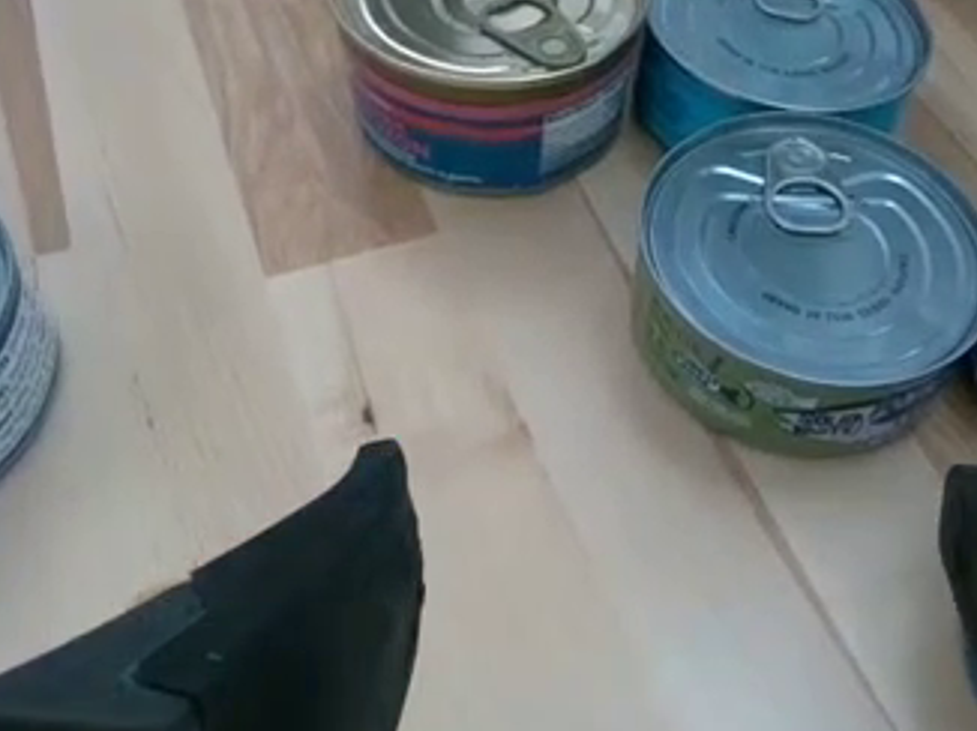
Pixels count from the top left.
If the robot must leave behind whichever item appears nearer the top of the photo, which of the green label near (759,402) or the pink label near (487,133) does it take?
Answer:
The green label
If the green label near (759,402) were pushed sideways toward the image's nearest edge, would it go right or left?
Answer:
Right
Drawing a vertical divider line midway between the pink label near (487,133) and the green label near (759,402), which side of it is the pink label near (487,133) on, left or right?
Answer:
Left
